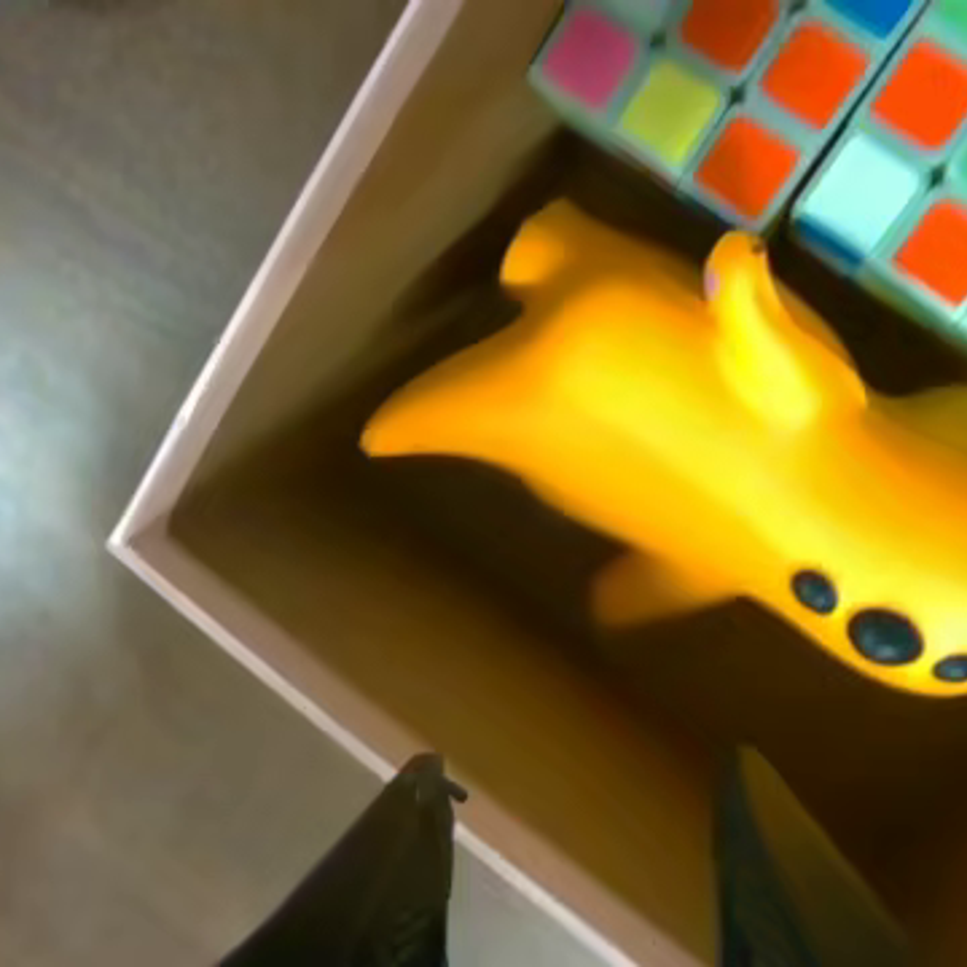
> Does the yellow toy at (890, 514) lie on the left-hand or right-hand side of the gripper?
Hmm, right.
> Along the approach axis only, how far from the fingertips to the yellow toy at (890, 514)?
About 7.6 cm, forward only.
